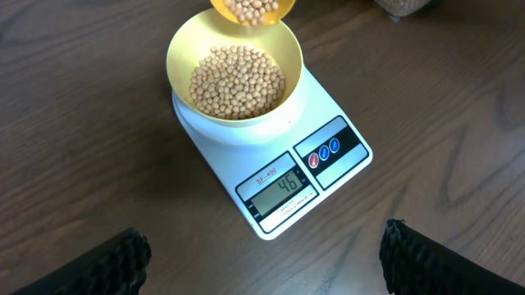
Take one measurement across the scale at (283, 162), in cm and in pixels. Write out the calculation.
Actual size ≈ 15.0 cm
Opposite edges: (214, 172), (323, 90)
Apparent size = sqrt((323 - 214)^2 + (172 - 90)^2) = 136 px
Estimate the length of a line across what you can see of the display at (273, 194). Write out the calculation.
Actual size ≈ 5.2 cm
Opposite edges: (256, 208), (297, 177)
Apparent size = sqrt((297 - 256)^2 + (208 - 177)^2) = 51 px
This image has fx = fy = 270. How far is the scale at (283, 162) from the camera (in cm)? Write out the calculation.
Depth = focal length * actual size / apparent size = 270 * 15.0 / 136 = 29.8 cm
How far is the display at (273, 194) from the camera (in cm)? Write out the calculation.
Depth = focal length * actual size / apparent size = 270 * 5.2 / 51 = 27.5 cm
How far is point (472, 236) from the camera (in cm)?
28.2
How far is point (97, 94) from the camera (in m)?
0.302
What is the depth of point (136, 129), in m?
0.293
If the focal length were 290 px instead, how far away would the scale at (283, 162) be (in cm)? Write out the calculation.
Depth = focal length * actual size / apparent size = 290 * 15.0 / 136 = 32.0 cm
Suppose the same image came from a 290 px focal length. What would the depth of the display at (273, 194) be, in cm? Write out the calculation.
Depth = focal length * actual size / apparent size = 290 * 5.2 / 51 = 29.6 cm
